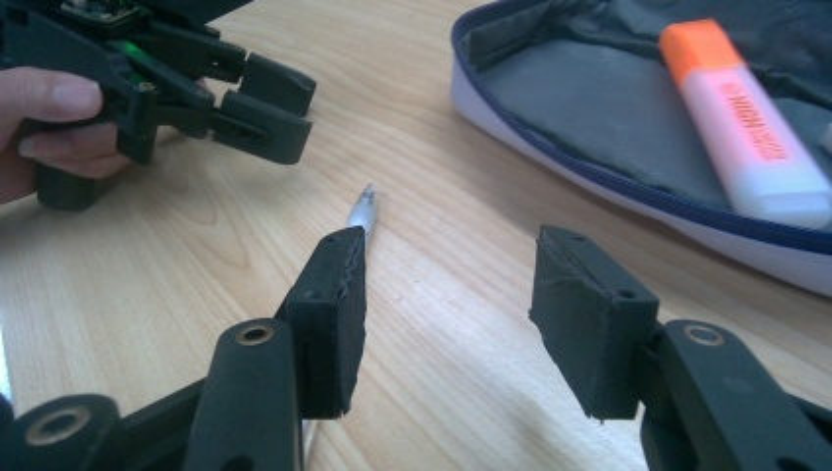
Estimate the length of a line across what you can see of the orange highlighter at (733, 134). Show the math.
Actual span ≈ 2.9 cm
Edge pixels: (708, 153), (774, 106)
Span in pixels = √((774 − 708)² + (153 − 106)²) = 81 px
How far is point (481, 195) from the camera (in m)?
0.19
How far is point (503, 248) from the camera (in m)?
0.17
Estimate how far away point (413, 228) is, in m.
0.19
